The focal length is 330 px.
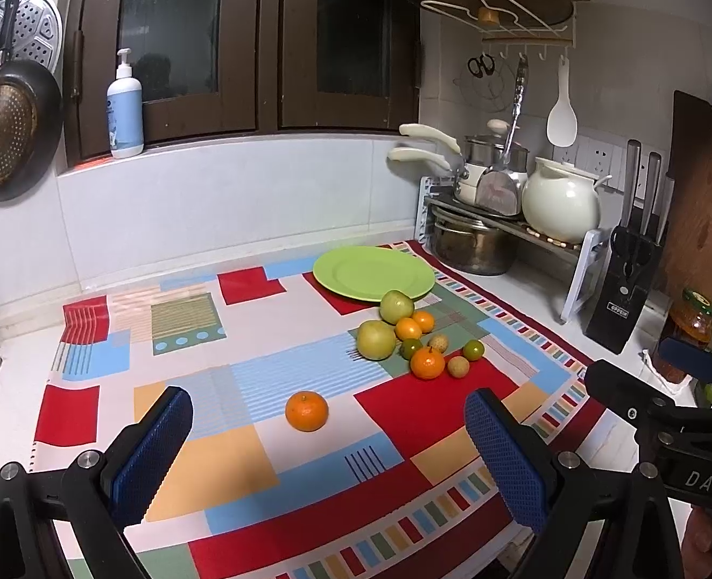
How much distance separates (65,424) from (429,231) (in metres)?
0.787

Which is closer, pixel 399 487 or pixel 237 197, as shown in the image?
pixel 399 487

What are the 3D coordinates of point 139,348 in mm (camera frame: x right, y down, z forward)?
(-300, 83, 384)

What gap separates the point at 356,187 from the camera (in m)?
0.657

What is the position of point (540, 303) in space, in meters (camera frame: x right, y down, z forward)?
(0.360, 0.026, 0.571)

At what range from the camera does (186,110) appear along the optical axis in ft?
1.538

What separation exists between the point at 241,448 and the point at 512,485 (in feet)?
0.899

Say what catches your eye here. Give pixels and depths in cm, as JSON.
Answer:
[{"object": "lone orange", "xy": [307, 410], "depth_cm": 29.6}, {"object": "empty green plate", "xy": [374, 273], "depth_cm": 62.4}, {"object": "patchwork cloth", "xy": [235, 382], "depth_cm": 35.7}]

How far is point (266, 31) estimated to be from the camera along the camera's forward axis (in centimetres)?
46.9

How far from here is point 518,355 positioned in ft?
1.408

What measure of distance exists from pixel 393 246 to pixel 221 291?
0.374 m

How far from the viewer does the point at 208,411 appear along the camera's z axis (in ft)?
1.020

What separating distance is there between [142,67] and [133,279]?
1.265 feet

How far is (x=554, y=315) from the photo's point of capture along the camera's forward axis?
0.536 m

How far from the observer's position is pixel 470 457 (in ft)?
0.926

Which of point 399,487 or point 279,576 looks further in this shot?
point 399,487

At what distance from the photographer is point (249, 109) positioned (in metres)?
0.531

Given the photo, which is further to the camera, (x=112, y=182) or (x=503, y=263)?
(x=503, y=263)
